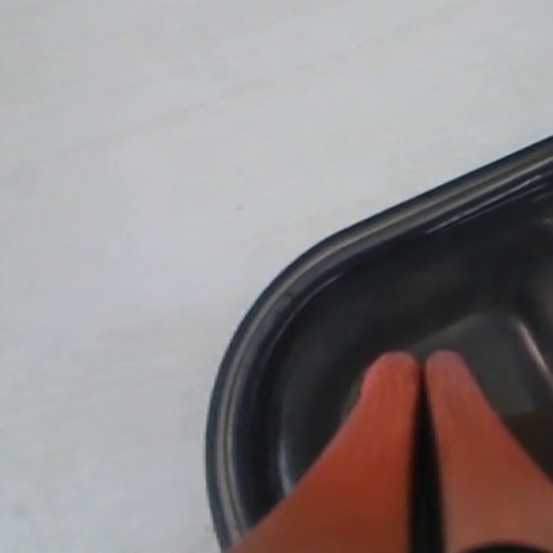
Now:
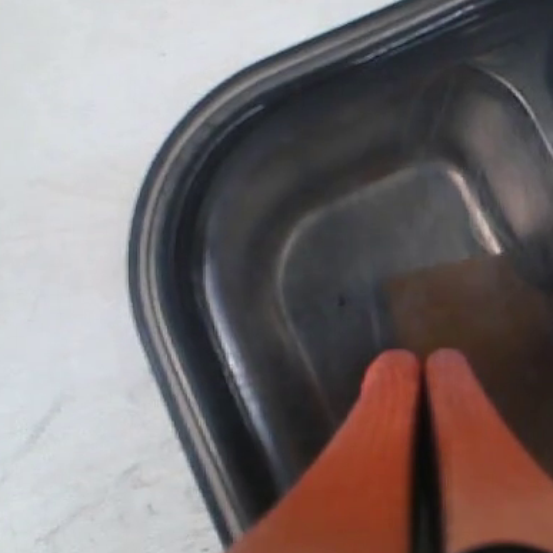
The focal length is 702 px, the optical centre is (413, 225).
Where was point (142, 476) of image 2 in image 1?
out of view
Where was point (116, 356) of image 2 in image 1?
[178, 513]
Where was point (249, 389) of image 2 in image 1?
out of view
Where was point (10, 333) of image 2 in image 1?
[77, 488]
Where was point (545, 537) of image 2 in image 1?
on the gripper
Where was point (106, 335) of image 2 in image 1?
[169, 490]
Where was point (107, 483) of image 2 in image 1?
out of view
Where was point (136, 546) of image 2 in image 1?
out of view
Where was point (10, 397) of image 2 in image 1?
out of view
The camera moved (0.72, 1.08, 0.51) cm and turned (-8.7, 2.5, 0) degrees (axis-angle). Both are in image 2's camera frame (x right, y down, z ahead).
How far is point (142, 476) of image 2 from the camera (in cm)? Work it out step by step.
In image 1: out of view, so can't triangulate
Depth by eye: about 16.2 cm
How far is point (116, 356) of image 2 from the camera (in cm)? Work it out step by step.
In image 1: (178, 513)
Lens distortion: small
Without the rotation = (178, 513) rotated by (8.7, -2.5, 0) degrees = (156, 398)
Shift in y = 398 - 356 = 42 px
Pixels from centre = 398 - 225 = 173 px
Depth = (focal length * move down - pixels from centre * move ahead) / shift = (702 * 1.08 - 173 * 0.51) / 42 = (758.16 - 88.23) / 42 = 669.93 / 42 = 16.0 cm
